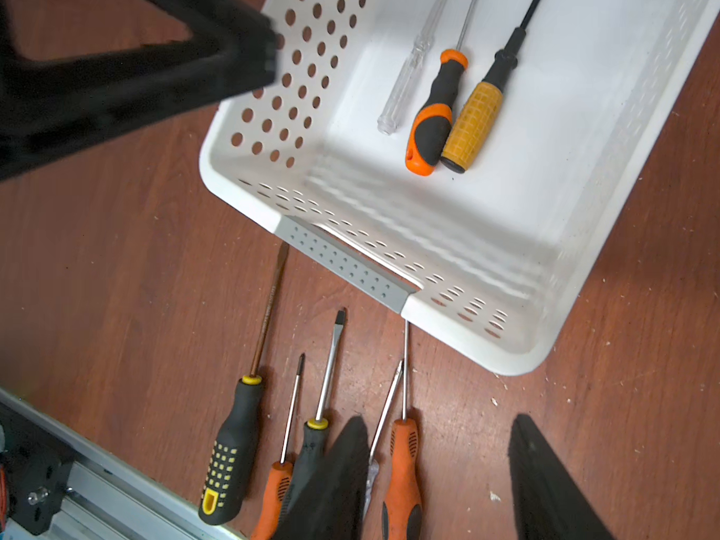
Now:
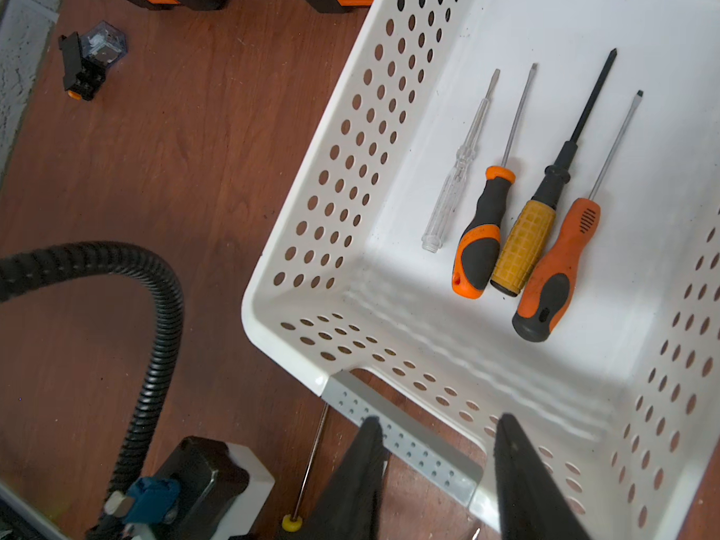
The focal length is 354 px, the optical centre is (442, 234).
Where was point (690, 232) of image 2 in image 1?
[619, 114]
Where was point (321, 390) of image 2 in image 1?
[274, 227]
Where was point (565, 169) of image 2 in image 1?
[513, 54]
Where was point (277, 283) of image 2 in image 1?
[234, 143]
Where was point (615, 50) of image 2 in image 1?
out of view
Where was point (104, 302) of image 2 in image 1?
[65, 195]
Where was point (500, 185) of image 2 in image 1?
[453, 68]
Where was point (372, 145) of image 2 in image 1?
[330, 23]
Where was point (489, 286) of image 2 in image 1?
[440, 163]
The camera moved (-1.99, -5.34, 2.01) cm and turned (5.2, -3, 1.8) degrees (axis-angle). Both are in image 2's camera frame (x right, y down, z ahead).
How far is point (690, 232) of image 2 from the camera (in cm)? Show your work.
In image 1: (619, 114)
Lens distortion: small, but non-square pixels can throw off triangulation
Depth by eye ≈ 20.5 cm
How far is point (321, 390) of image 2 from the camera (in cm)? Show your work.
In image 1: (274, 227)
Lens distortion: small, but non-square pixels can throw off triangulation
Depth by eye ≈ 16.6 cm
